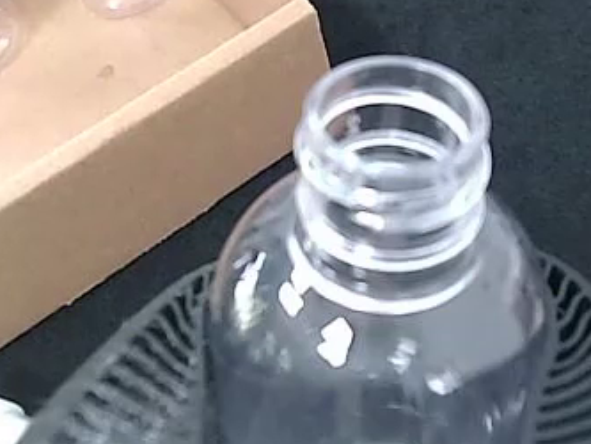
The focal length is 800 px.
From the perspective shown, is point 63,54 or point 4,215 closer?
point 4,215

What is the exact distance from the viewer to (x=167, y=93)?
0.207 metres

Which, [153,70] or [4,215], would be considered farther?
[153,70]

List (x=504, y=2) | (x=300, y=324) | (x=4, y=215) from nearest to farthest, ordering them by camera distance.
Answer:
1. (x=300, y=324)
2. (x=4, y=215)
3. (x=504, y=2)

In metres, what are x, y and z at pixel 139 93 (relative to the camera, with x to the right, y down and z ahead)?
(-0.052, -0.043, 0.271)

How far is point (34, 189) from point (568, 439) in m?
0.147

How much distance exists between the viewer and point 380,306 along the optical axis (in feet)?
0.312

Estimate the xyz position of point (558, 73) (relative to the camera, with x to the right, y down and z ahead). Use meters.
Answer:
(0.082, -0.046, 0.243)

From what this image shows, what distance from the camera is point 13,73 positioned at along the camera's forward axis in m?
0.287

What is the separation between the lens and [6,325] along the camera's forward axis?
23.1cm

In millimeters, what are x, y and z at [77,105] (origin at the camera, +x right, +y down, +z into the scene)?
(-72, -39, 275)

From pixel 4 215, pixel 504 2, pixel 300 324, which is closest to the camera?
pixel 300 324

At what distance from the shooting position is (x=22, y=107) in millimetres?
280

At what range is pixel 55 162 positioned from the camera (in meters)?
0.202

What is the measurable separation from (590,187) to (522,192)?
0.063 ft

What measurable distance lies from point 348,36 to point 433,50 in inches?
1.19

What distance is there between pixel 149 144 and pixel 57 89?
0.272 ft

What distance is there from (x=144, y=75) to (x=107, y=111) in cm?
1.7

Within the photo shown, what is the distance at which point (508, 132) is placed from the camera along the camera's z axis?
0.238 meters

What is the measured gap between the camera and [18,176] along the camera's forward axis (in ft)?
0.663

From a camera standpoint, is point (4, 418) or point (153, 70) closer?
point (4, 418)

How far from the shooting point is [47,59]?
28.7 cm
